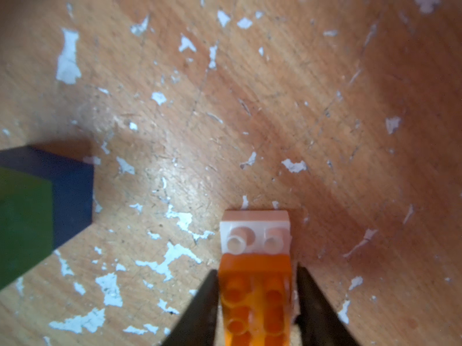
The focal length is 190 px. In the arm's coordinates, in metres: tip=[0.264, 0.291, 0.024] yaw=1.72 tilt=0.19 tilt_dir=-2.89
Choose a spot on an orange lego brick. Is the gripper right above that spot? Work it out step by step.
Orange lego brick: at (256, 302)
Going straight down, the gripper lands at: (259, 278)
Offset right in the image ≈ -0.001 m
Offset up in the image ≈ 0.000 m
Image right, in the arm's axes = (cos(yaw), sin(yaw)) = (cos(1.72), sin(1.72)) = (-0.149, 0.989)
Image up, in the arm's axes = (-sin(yaw), cos(yaw)) = (-0.989, -0.149)
Move = offset right × image right + offset up × image up = -0.001 × (-0.149, 0.989) + 0.000 × (-0.989, -0.149) = (0.000, -0.001) m
Goal = tip + move = (0.264, 0.291) + (0.000, -0.001) = (0.264, 0.290) m
Distance to move = √(0.000² + (-0.001)²) = 0.001 m
Lined up (within 0.02 m)? 0.001 < 0.02, so yes
